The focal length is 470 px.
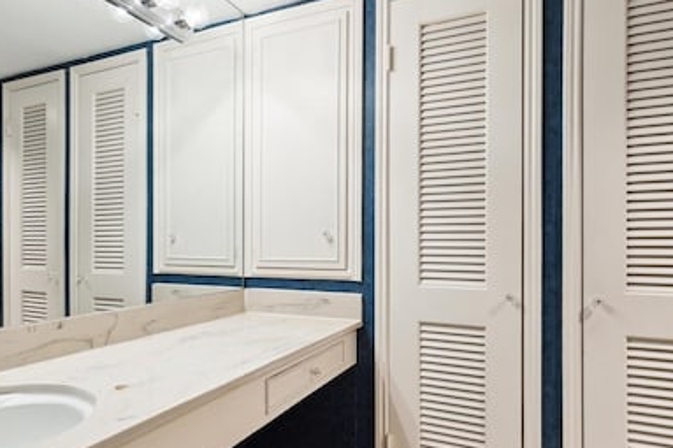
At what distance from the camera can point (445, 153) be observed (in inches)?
69.4

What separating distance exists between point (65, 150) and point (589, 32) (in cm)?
168

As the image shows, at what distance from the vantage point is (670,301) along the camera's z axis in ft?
4.93

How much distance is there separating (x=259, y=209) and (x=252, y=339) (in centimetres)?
68

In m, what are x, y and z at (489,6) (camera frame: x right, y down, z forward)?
(0.52, -0.75, 1.72)

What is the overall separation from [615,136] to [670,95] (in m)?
0.18

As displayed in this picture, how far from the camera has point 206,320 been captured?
1.87 meters

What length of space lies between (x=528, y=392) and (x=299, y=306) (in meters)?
0.90

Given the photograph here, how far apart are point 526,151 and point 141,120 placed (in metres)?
1.34

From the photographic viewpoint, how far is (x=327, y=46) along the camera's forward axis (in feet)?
6.38

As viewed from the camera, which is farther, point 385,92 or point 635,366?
point 385,92

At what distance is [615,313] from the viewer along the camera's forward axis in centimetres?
155

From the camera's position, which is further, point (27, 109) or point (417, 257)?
point (417, 257)

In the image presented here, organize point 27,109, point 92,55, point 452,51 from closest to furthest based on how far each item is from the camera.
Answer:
1. point 27,109
2. point 92,55
3. point 452,51

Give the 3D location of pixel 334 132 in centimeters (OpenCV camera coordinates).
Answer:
(-2, -36, 192)

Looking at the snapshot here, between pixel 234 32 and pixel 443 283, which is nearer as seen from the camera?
pixel 443 283

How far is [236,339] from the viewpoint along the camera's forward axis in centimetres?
153

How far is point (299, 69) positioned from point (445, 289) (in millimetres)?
1070

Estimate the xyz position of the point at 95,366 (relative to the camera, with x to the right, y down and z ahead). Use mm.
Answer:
(-652, 384, 1204)

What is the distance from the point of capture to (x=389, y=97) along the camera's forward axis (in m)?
1.85

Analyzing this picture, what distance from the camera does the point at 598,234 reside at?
1577 mm

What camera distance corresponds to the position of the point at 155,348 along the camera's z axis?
1.41 meters

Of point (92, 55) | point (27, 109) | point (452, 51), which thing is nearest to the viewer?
point (27, 109)
